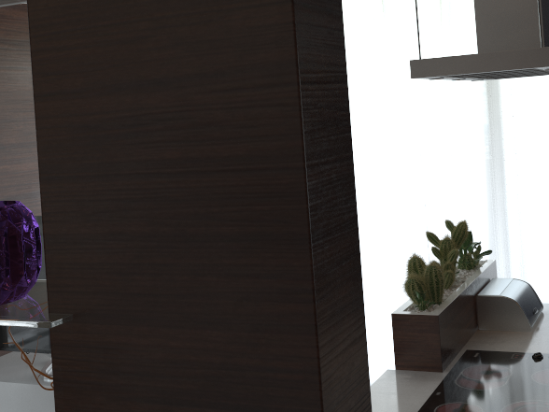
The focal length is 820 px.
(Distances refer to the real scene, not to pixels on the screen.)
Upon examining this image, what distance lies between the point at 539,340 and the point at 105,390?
9.16 feet

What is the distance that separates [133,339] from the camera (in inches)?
29.8

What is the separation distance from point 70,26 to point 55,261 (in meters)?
0.22

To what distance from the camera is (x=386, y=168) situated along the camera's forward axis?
15.7ft

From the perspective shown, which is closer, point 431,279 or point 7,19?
point 431,279

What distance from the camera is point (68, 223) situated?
776 millimetres

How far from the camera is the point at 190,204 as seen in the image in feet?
2.35

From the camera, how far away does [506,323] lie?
135 inches

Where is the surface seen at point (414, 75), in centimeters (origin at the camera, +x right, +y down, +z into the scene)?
(45, -42, 260)

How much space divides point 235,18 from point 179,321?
266mm

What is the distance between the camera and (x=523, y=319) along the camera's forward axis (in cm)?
341

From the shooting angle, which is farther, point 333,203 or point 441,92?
point 441,92

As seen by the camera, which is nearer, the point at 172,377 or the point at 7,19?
the point at 172,377

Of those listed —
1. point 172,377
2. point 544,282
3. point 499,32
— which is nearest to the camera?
point 172,377

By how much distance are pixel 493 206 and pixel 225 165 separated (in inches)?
160

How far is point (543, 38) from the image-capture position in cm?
295

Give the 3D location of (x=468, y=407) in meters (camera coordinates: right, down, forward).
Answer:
(0.60, 0.62, 2.64)

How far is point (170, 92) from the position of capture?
0.71 m

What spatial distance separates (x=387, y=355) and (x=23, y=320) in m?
4.36

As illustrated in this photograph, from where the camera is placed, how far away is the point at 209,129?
0.70m

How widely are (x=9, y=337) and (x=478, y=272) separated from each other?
2457 millimetres

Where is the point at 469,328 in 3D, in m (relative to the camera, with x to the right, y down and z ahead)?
(0.79, 0.49, 3.38)

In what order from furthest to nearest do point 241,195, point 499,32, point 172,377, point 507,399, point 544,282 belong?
point 544,282 → point 499,32 → point 507,399 → point 172,377 → point 241,195
